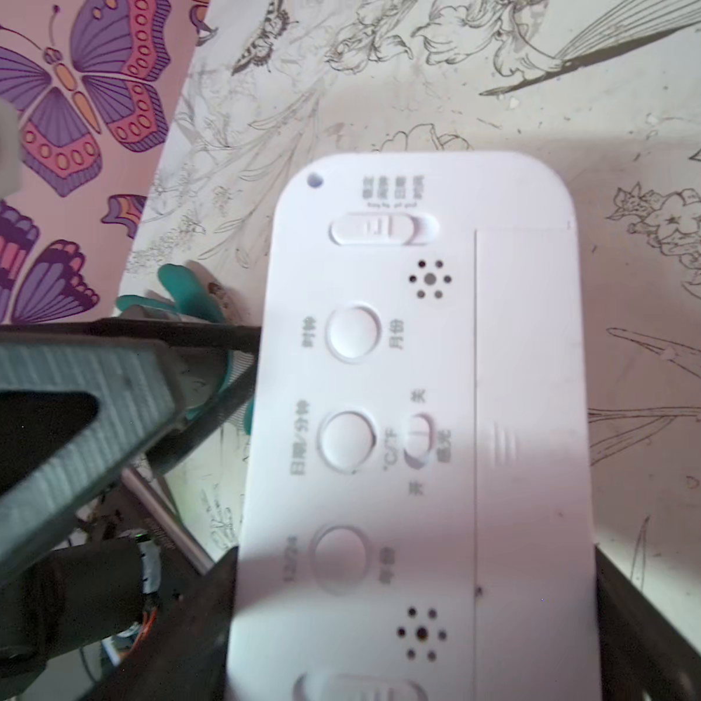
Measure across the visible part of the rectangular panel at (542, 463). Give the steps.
Physical size ≈ 2.3 cm
Endpoints: (477, 465), (588, 463)
Size in pixels = √((588 - 477)² + (465 - 463)²) = 111 px
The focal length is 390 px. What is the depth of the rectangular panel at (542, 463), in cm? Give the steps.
Distance from the camera = focal length · physical size / size in pixels = 390 · 2.3 / 111 = 8.1 cm
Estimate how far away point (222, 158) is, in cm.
37.7
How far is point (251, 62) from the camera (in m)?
0.378
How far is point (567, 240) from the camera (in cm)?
9.4
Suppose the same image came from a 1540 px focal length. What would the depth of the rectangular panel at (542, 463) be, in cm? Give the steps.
Distance from the camera = focal length · physical size / size in pixels = 1540 · 2.3 / 111 = 31.9 cm
